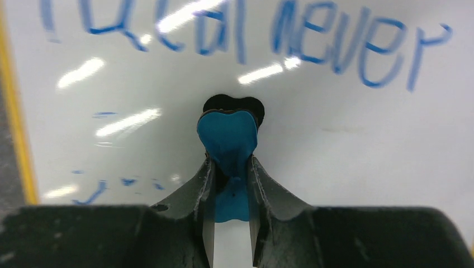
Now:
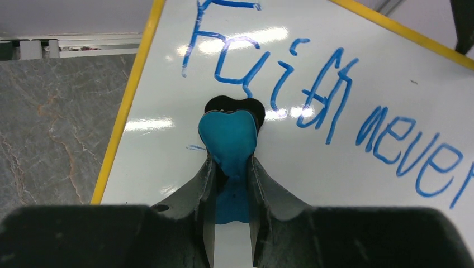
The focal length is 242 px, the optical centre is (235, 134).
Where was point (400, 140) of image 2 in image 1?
[325, 30]
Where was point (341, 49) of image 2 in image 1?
out of view
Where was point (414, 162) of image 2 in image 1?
[352, 53]
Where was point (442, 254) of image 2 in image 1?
on the gripper
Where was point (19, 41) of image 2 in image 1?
out of view
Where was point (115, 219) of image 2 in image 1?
on the gripper
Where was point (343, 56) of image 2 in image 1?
out of view
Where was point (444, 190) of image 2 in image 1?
[401, 78]
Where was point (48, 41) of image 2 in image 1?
out of view
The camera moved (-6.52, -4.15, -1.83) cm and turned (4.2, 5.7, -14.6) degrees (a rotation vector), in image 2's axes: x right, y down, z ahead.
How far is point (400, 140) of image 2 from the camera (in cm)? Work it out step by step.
Same point in image 1: (325, 30)
Lens distortion: small
Corrected for the turn = (325, 30) rotated by (-4.2, -5.7, 14.6) degrees = (316, 75)
Disparity in x = 316 - 400 = -84 px
Pixels from centre = 316 - 235 = 81 px
Depth = (focal length · move right - pixels from centre · move ahead) / disparity = (242 · (-6.52) - 81 · (-1.83)) / (-84) = (-1577.84 - (-148.23)) / (-84) = -1429.61 / (-84) = 17.0 cm
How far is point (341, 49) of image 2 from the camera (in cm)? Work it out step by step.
Same point in image 1: out of view, so can't triangulate
Estimated depth ≈ 15.3 cm
